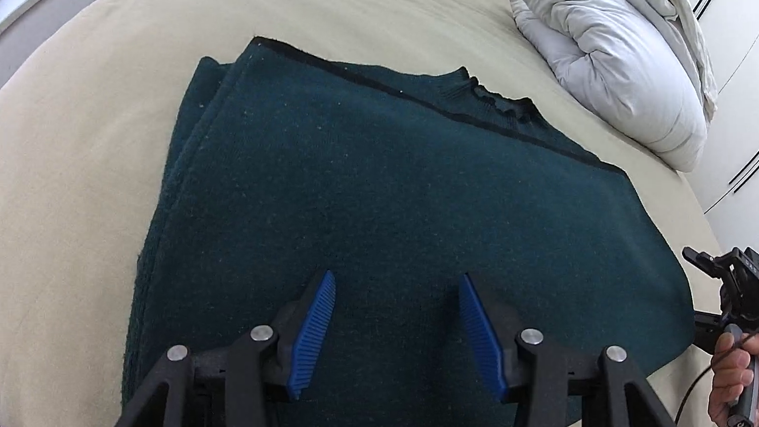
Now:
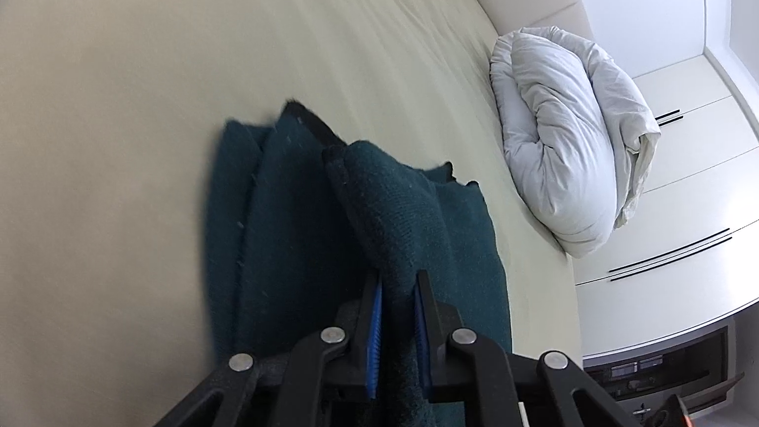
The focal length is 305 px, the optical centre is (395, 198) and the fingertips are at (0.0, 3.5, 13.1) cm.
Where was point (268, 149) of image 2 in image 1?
[231, 70]
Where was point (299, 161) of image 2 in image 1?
[262, 73]
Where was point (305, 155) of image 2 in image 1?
[269, 68]
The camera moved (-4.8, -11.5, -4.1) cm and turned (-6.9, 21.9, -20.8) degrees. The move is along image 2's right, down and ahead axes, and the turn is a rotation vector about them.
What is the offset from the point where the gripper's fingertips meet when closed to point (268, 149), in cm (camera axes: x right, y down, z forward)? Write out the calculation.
In image 1: (231, 70)
Lens distortion: too large to triangulate
Depth by eye ≈ 14.8 cm
Right of the camera ≈ -6.6 cm
Down from the camera ≈ -2.6 cm
From the fingertips = (right, down, depth) - fingertips = (-6.6, -2.6, 14.8) - (0.0, 3.5, 13.1) = (-6.6, -6.1, 1.7) cm
Between the fingers? no
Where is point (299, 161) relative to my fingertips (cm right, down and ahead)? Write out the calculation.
In image 1: (262, 73)
Lens distortion: too large to triangulate
Depth by eye ≈ 16.0 cm
Right of the camera ≈ -5.2 cm
Down from the camera ≈ -2.0 cm
From the fingertips = (right, down, depth) - fingertips = (-5.2, -2.0, 16.0) - (0.0, 3.5, 13.1) = (-5.2, -5.5, 2.9) cm
Between the fingers? no
